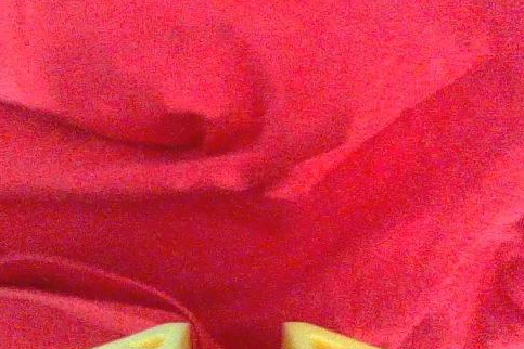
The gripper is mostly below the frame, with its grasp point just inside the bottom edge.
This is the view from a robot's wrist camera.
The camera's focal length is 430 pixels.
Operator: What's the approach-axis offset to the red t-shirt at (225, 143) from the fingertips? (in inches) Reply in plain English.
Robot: It's 2.0 inches.
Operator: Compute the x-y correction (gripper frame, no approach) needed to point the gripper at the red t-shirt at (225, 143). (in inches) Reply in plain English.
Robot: The move is 0.1 inches to the left and 1.1 inches up.
